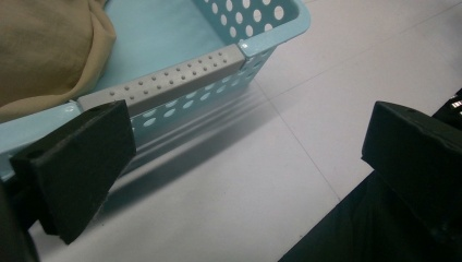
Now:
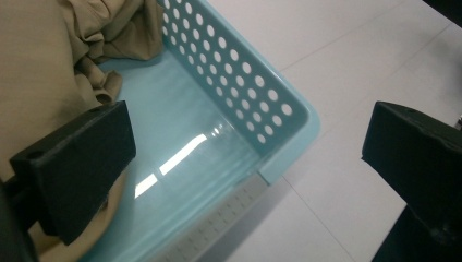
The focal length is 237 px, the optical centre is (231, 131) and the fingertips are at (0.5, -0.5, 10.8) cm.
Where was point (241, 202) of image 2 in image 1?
[213, 61]
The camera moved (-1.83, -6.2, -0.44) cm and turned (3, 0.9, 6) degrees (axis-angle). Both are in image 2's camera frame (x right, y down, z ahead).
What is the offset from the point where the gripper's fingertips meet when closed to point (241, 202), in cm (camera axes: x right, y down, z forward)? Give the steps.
In image 1: (213, 61)
Lens distortion: small
With the camera's turn undone = (213, 61) rotated by (-3, -0.9, -6) degrees = (203, 77)
Parallax in y = 77 − 202 = -125 px
Pixels from centre = 77 − 131 = -54 px
Depth = (focal length × move down − pixels from centre × move ahead) ÷ parallax = (237 × (-6.2) − (-54) × (-0.44)) ÷ (-125) = (-1469.4 − 23.76) ÷ (-125) = -1493.16 ÷ (-125) = 11.9 cm
Right of the camera = (x − centre x) × depth ÷ focal length = (241 − 231) × 11.9 ÷ 237 = 0.5 cm
Down from the camera = (y − centre y) × depth ÷ focal length = (202 − 131) × 11.9 ÷ 237 = 3.6 cm
Offset = (right, down, depth) − fingertips = (0.5, 3.6, 11.9) − (0.5, -0.5, 10.8) = (0.0, 4.1, 1.1) cm
Between the fingers? no
